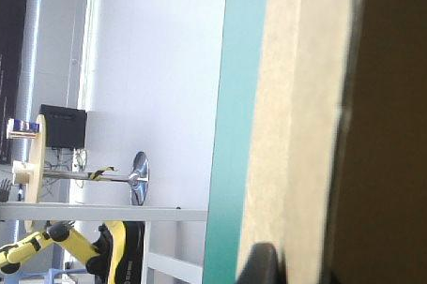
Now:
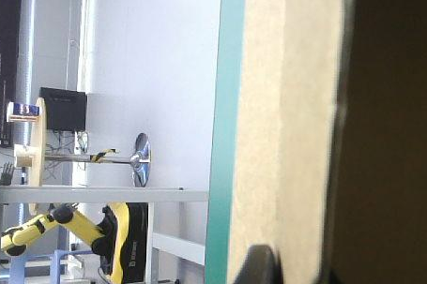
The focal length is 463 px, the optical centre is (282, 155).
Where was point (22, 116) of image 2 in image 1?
[22, 133]
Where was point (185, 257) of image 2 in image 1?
[181, 278]
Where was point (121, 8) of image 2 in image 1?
[124, 28]
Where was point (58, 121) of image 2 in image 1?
[57, 138]
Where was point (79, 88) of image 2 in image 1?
[79, 106]
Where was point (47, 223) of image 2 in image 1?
[42, 241]
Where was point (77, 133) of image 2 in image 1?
[76, 150]
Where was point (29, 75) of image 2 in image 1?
[30, 92]
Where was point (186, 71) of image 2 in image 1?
[186, 91]
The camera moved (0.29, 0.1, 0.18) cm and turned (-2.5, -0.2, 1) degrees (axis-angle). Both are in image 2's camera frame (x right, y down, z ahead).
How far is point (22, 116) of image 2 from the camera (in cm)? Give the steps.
Match in image 1: (22, 133)
Lens distortion: small
Corrected for the turn = (22, 133) rotated by (2.5, 0.2, -1) degrees = (23, 117)
Parallax in x = 23 - 22 = 1 px, too small to triangulate
Estimated depth ≈ 333.4 cm
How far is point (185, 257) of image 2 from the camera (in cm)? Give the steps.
Match in image 1: (181, 278)
Lens distortion: small
Corrected for the turn = (181, 278) rotated by (2.5, 0.2, -1) degrees = (186, 258)
Parallax in x = 186 - 185 = 1 px, too small to triangulate
Estimated depth ≈ 249.2 cm
